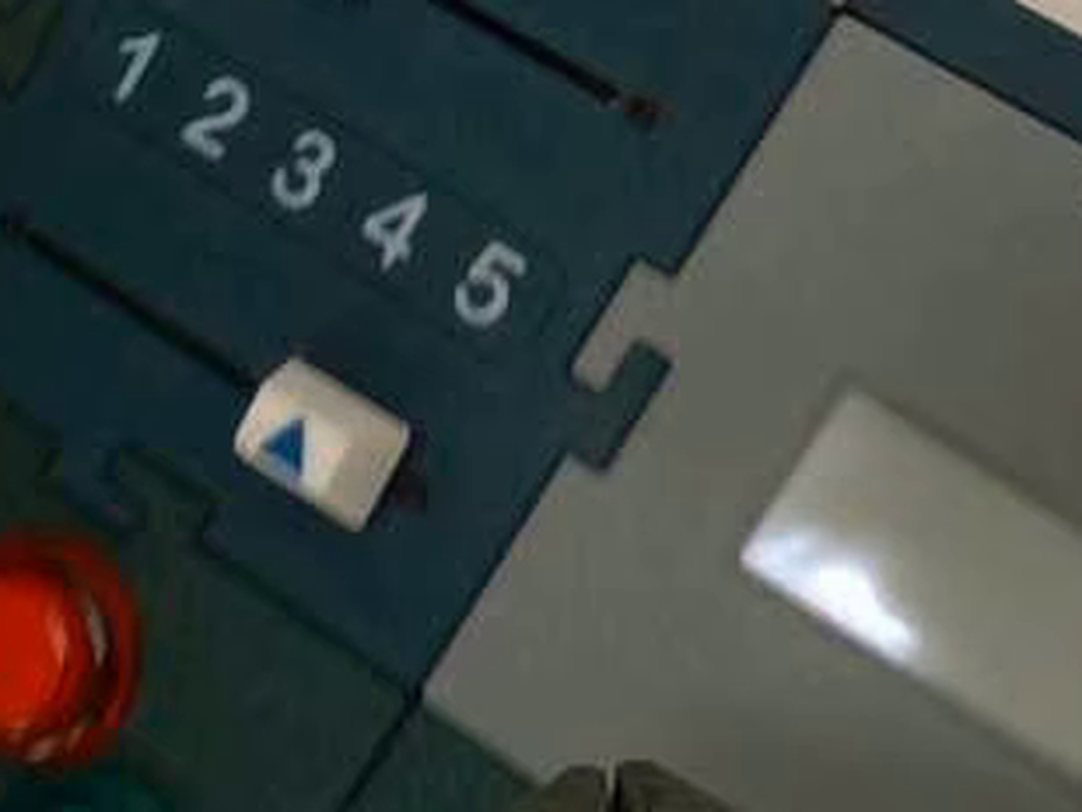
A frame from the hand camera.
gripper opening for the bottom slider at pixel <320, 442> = 0.8 in.
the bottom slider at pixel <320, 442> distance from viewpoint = 7.0 in.
